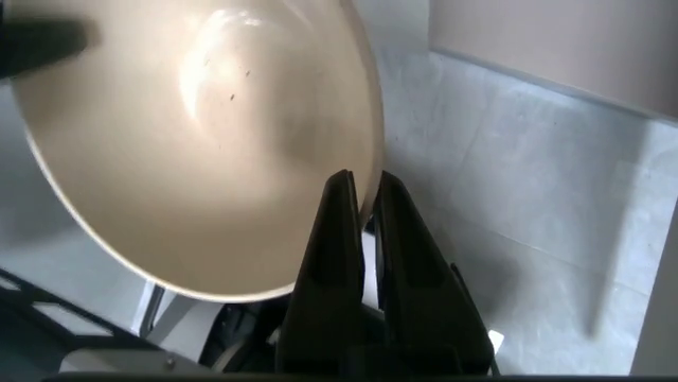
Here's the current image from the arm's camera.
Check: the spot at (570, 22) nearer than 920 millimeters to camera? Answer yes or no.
yes
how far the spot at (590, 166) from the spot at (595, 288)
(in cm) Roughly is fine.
Around 21 centimeters, point to point.
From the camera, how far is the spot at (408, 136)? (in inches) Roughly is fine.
I'd say 26 inches.
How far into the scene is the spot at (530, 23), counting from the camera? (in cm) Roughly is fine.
It's about 51 centimeters away.
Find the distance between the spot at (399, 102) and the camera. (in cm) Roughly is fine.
About 66 centimeters from the camera.
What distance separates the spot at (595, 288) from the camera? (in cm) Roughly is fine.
59 centimeters.
